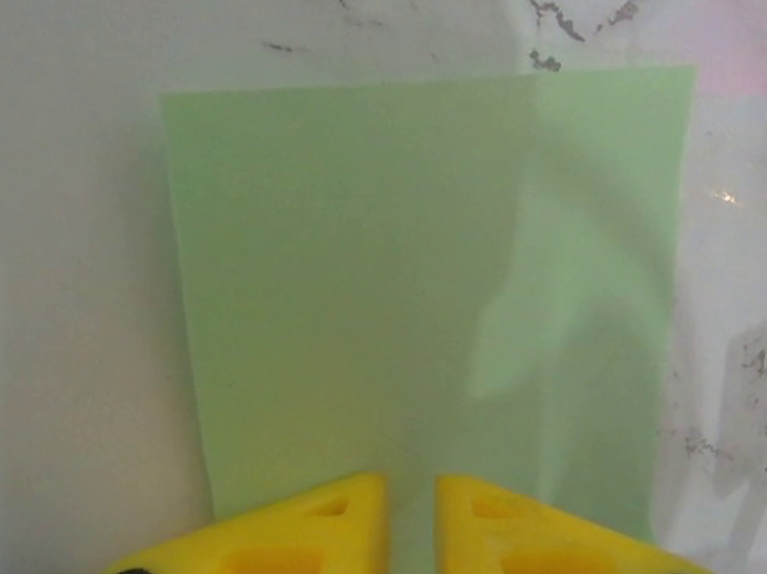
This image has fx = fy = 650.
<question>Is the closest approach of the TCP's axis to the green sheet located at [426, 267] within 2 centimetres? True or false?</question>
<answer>false</answer>
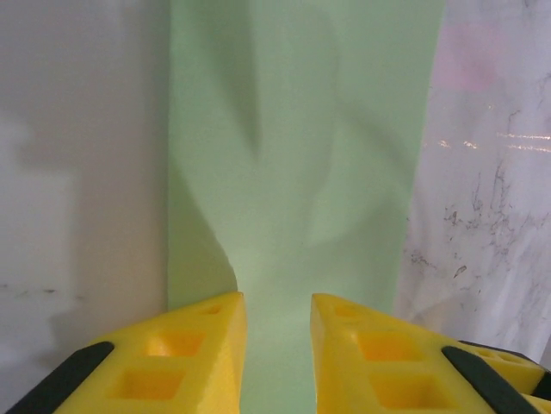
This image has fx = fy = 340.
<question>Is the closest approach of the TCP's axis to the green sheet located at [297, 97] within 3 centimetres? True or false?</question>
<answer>false</answer>
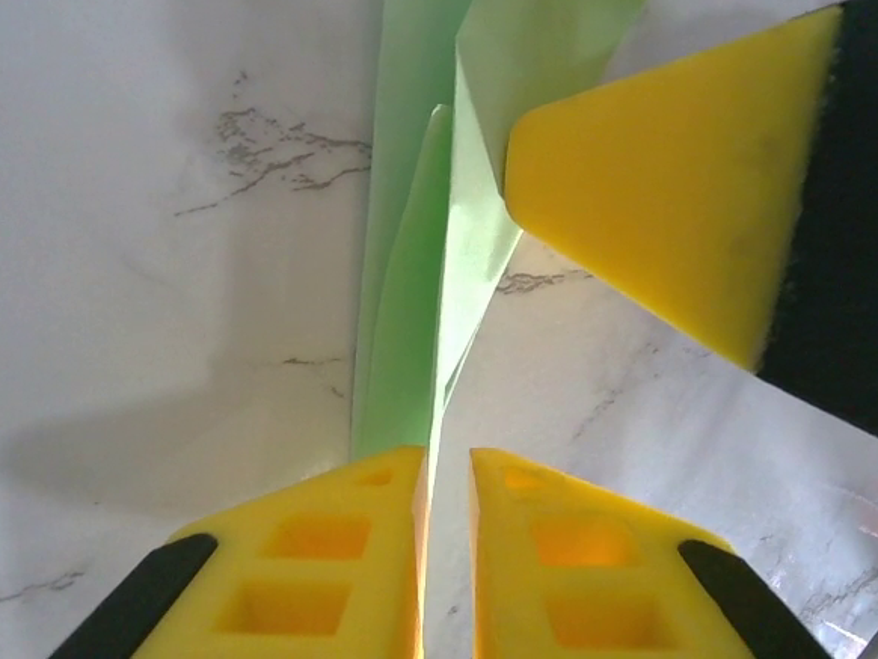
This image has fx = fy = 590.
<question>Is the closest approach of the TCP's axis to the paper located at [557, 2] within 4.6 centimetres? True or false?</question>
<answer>false</answer>
